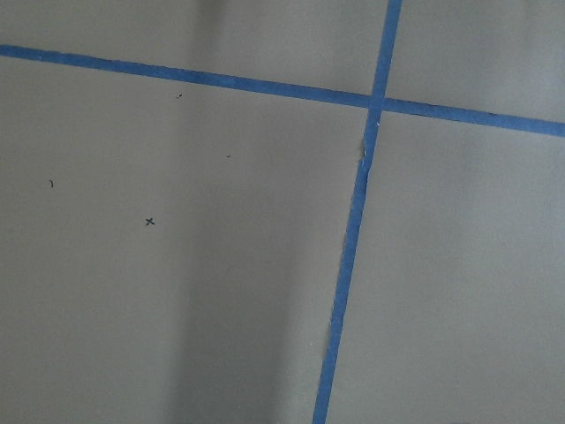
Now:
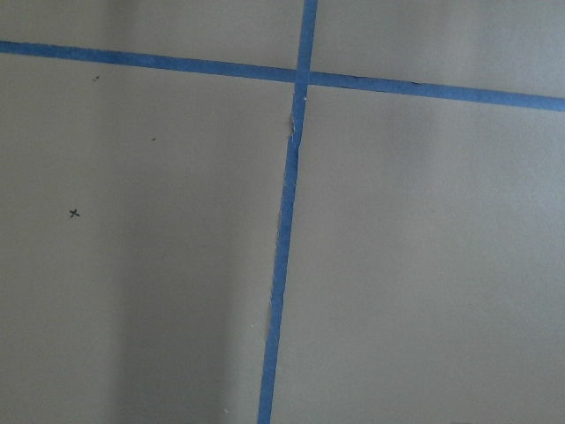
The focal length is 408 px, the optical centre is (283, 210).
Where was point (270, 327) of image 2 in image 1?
[328, 347]
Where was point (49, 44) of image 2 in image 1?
[138, 62]
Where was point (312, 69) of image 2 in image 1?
[386, 95]
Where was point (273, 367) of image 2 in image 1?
[328, 387]
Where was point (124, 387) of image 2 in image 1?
[184, 391]
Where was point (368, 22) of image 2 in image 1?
[447, 51]
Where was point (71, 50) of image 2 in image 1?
[158, 69]
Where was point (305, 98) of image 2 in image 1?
[377, 124]
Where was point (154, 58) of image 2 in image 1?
[235, 79]
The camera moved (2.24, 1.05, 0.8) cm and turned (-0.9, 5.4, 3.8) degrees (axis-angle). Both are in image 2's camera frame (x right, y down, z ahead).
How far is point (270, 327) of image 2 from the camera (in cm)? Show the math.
Same point in image 1: (328, 347)
Lens distortion: small
Without the rotation = (328, 347) rotated by (0.9, -5.4, -3.8) degrees = (298, 337)
Parallax in x = 298 − 270 = 28 px
Pixels from centre = 298 − 283 = 15 px
Depth = (focal length × move right − pixels from centre × move ahead) ÷ parallax = (408 × 2.24 − 15 × 0.8) ÷ 28 = (913.92 − 12) ÷ 28 = 901.92 ÷ 28 = 32.2 cm
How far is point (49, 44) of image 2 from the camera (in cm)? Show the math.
Same point in image 1: (138, 62)
Lens distortion: small
Without the rotation = (138, 62) rotated by (0.9, -5.4, -3.8) degrees = (82, 60)
Parallax in x = 82 − 49 = 33 px
Pixels from centre = 82 − 283 = -201 px
Depth = (focal length × move right − pixels from centre × move ahead) ÷ parallax = (408 × 2.24 − (-201) × 0.8) ÷ 33 = (913.92 − (-160.8)) ÷ 33 = 1074.72 ÷ 33 = 32.6 cm
